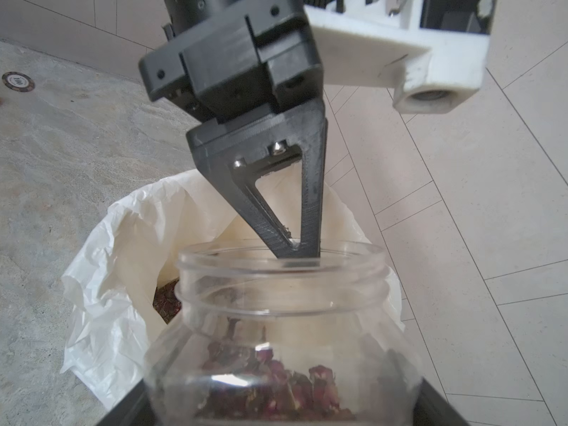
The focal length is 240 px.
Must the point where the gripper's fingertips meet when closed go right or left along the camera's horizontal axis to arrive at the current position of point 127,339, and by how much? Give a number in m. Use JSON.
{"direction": "left", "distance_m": 0.085}

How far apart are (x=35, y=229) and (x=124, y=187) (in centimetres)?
14.4

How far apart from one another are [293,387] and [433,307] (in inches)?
18.60

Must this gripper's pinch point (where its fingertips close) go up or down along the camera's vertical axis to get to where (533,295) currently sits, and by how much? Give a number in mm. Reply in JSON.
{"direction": "down", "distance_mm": 51}

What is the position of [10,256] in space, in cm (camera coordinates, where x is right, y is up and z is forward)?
(-39.4, -5.8, 33.5)

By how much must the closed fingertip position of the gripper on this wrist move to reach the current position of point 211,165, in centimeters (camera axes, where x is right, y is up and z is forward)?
(-3.8, 7.8, 3.2)

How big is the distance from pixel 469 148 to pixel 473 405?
0.40 m

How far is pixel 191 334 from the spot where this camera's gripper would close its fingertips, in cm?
4.0

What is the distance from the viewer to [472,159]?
15.26 inches

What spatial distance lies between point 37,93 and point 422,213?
0.76 metres

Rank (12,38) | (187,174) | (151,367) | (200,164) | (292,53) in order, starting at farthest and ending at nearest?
(12,38), (187,174), (200,164), (292,53), (151,367)

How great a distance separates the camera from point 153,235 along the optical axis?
183mm

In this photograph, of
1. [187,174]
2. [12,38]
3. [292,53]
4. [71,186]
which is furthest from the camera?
[12,38]

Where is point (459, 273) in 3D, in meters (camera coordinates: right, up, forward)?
(0.293, -0.095, 0.398)

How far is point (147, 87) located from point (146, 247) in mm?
118

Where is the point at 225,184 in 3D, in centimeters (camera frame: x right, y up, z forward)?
(-3.1, 1.3, 12.6)

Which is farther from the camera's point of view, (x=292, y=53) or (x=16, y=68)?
(x=16, y=68)

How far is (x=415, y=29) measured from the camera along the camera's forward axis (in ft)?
0.35

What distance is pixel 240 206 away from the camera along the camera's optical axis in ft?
0.43

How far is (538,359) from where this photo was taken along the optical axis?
0.33m

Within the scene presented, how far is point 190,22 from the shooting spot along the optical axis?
10.4 centimetres

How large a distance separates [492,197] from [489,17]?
0.35 meters

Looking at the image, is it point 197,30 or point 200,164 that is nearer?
point 197,30

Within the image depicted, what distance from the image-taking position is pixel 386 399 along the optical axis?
2.48 inches

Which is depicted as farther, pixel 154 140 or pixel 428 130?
pixel 154 140

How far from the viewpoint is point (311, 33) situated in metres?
0.09

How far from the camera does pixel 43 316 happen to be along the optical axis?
0.32 metres
